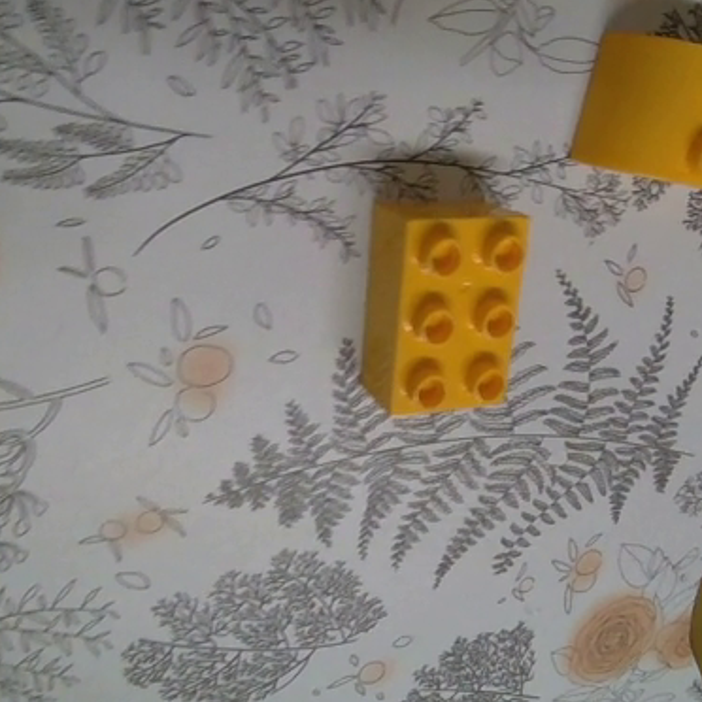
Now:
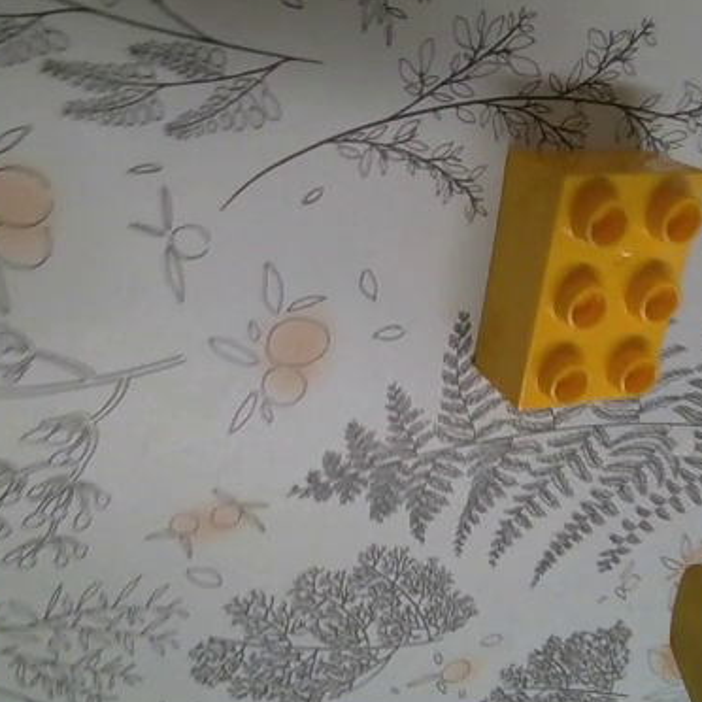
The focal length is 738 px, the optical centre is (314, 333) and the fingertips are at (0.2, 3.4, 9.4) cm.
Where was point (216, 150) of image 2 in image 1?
[128, 206]
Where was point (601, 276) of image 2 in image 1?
[448, 301]
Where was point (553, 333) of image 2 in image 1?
[414, 349]
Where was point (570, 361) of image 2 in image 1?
[430, 372]
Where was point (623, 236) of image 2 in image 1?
[459, 267]
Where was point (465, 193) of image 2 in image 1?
[338, 238]
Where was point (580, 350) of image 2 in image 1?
[438, 363]
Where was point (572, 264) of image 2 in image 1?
[423, 292]
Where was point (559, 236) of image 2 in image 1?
[409, 269]
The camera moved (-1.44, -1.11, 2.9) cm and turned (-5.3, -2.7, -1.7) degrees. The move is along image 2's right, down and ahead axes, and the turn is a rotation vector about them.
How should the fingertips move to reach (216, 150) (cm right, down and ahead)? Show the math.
Match in image 1: (128, 206)
Lens distortion: small
Corrected for the turn = (128, 206) rotated by (5.3, 2.7, 1.7) degrees = (166, 131)
Parallax in x = 166 - 216 = -50 px
Pixels from centre = 166 - 314 = -148 px
Depth = (focal length · move right - pixels from centre · move ahead) / parallax = (738 · (-1.44) - (-148) · 2.9) / (-50) = (-1062.72 - (-429.2)) / (-50) = -633.52 / (-50) = 12.7 cm
Right of the camera = (x - centre x) · depth / focal length = (216 - 314) · 12.7 / 738 = -1.7 cm
Down from the camera = (y - centre y) · depth / focal length = (150 - 333) · 12.7 / 738 = -3.1 cm
From the fingertips = (right, down, depth) - fingertips = (-1.7, -3.1, 12.7) - (0.2, 3.4, 9.4) = (-1.9, -6.5, 3.3) cm
Between the fingers? no
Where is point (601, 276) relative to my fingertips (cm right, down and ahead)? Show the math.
Match in image 1: (448, 301)
Lens distortion: small
Corrected for the turn = (448, 301) rotated by (5.3, 2.7, 1.7) degrees = (487, 236)
Parallax in x = 487 - 601 = -114 px
Pixels from centre = 487 - 314 = 173 px
Depth = (focal length · move right - pixels from centre · move ahead) / parallax = (738 · (-1.44) - 173 · 2.9) / (-114) = (-1062.72 - 501.7) / (-114) = -1564.42 / (-114) = 13.7 cm
Right of the camera = (x - centre x) · depth / focal length = (601 - 314) · 13.7 / 738 = 5.3 cm
Down from the camera = (y - centre y) · depth / focal length = (276 - 333) · 13.7 / 738 = -1.1 cm
From the fingertips = (right, down, depth) - fingertips = (5.3, -1.1, 13.7) - (0.2, 3.4, 9.4) = (5.1, -4.5, 4.3) cm
Between the fingers? no
